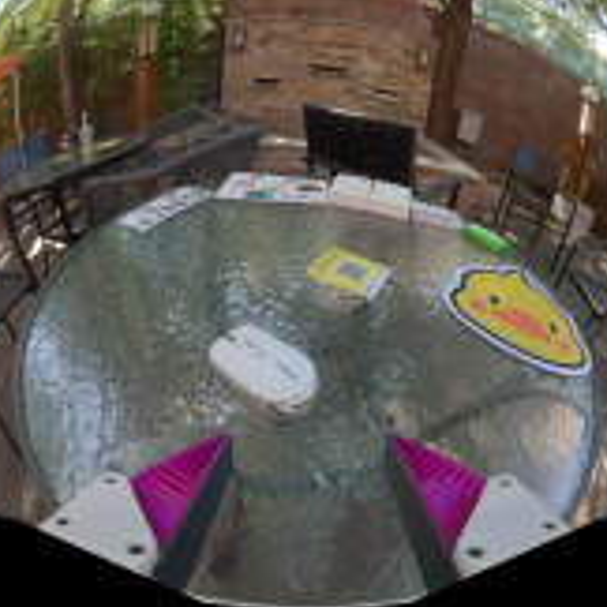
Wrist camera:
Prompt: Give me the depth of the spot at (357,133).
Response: about 100.3 cm

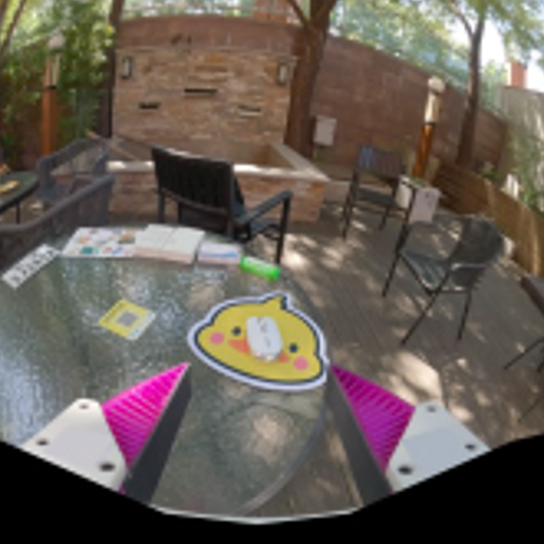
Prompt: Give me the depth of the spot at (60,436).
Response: about 6.5 cm

